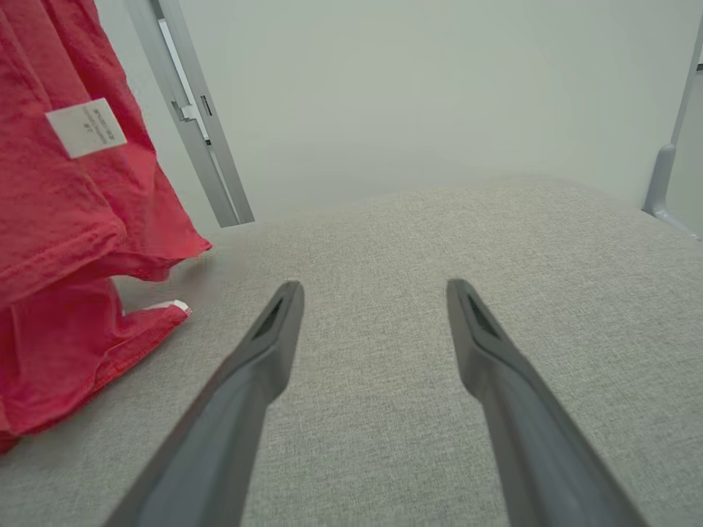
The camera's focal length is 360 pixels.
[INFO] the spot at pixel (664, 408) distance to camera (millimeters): 177
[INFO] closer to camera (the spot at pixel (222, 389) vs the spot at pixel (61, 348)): spot at pixel (222, 389)
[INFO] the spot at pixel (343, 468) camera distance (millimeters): 186
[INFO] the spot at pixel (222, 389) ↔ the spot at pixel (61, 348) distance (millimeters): 236
